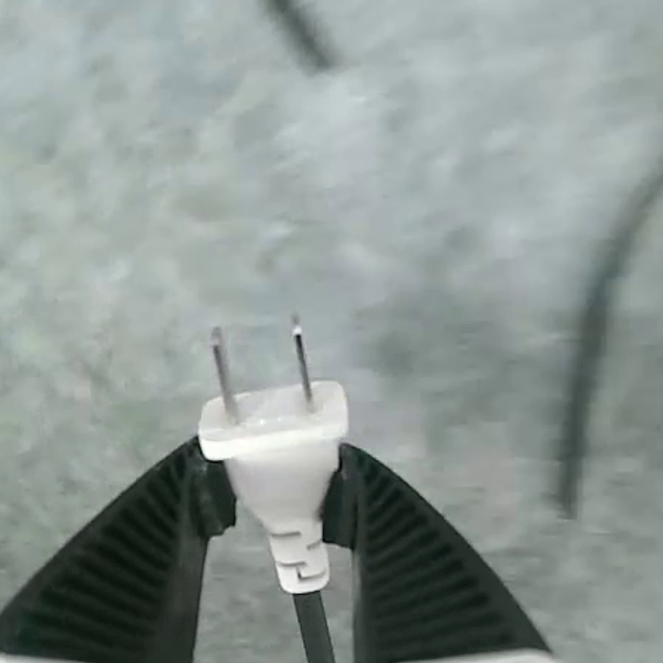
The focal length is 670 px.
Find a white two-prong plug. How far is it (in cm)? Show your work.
Pixel: (274, 435)
Opposite edges: (199, 444), (337, 461)
Span in the image = sqrt((337 - 199)^2 + (461 - 444)^2) = 139 px
Physical span ≈ 2.4 cm
Depth = focal length * physical span / span in the image = 670 * 2.4 / 139 = 11.6 cm
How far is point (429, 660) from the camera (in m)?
0.08
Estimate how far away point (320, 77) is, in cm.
14.4
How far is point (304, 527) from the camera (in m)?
0.12
